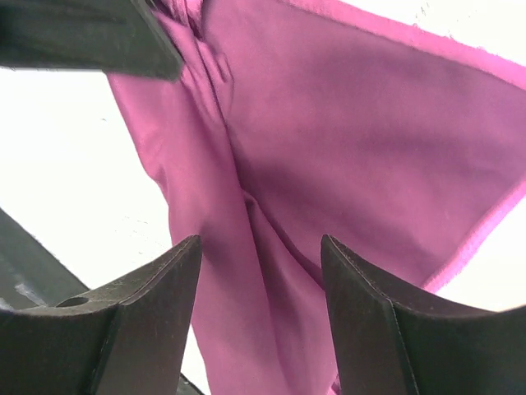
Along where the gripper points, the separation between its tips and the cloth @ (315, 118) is 5.0 centimeters.
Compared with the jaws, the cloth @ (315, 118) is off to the right.
